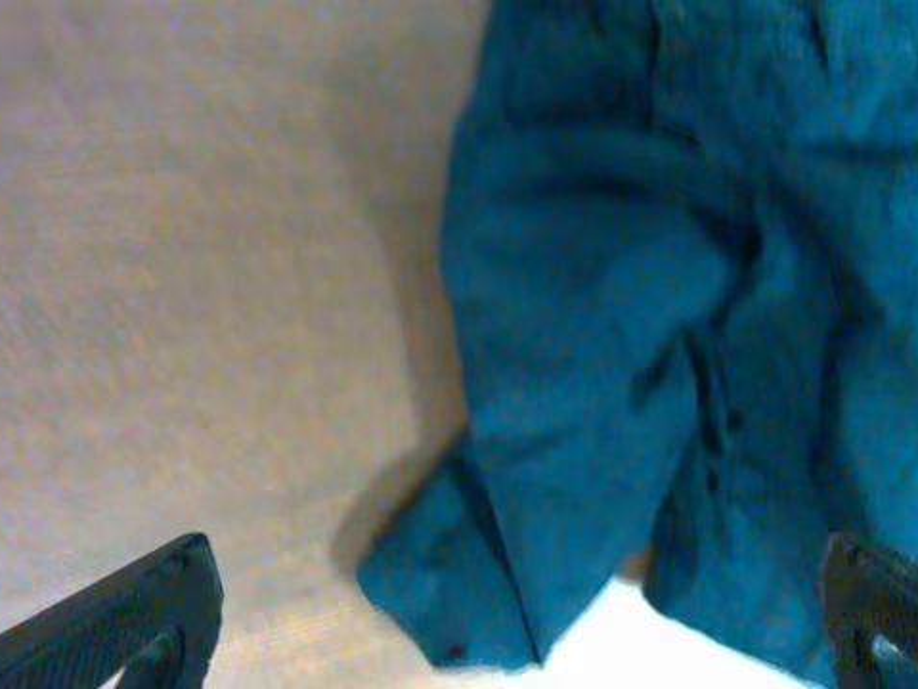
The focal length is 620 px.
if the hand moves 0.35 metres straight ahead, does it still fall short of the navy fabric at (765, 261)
no
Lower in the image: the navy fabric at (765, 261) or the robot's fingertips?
the robot's fingertips
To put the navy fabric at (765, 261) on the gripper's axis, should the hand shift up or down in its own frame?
down
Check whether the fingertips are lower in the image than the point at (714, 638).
no
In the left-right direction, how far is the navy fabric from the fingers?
0.126 metres right
